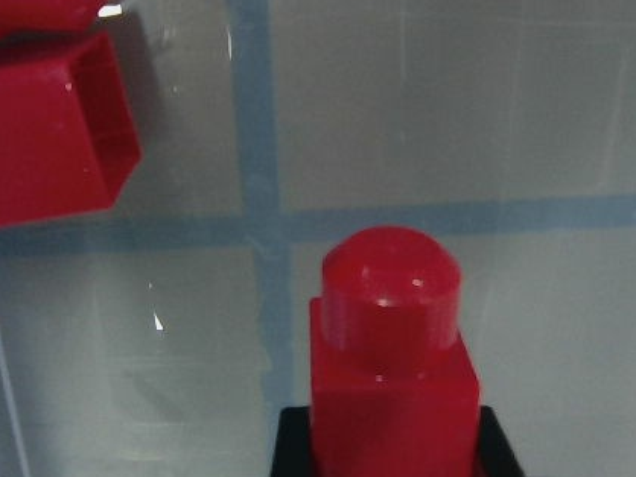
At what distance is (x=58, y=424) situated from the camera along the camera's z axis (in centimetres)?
23.7

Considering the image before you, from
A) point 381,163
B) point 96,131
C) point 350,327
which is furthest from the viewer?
point 381,163

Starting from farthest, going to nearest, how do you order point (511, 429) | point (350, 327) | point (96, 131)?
point (511, 429)
point (96, 131)
point (350, 327)

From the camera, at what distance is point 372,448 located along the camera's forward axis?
0.436 feet

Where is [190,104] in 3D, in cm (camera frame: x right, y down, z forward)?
(-3.4, -3.6, 18.9)

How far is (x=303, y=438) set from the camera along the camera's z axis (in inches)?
5.46

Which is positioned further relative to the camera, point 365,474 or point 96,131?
point 96,131

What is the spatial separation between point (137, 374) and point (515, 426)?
129 millimetres

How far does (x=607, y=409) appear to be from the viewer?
0.821 ft

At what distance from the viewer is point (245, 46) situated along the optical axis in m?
0.183

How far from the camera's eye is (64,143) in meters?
0.156

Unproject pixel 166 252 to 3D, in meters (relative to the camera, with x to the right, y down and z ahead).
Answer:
(-0.044, 0.004, 0.211)

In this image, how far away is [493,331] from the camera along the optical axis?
23.3 cm

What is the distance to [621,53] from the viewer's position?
191 millimetres

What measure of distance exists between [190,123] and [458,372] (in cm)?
10.1

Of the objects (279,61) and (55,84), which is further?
(279,61)

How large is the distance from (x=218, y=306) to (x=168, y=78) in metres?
0.073

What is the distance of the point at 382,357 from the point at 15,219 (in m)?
0.091

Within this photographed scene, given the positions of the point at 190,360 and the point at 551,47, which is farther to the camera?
the point at 190,360

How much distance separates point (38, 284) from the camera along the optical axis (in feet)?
0.699

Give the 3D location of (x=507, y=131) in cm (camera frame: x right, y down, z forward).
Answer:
(5.4, -3.1, 20.0)

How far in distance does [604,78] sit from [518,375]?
0.339 ft

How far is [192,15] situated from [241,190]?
0.165ft
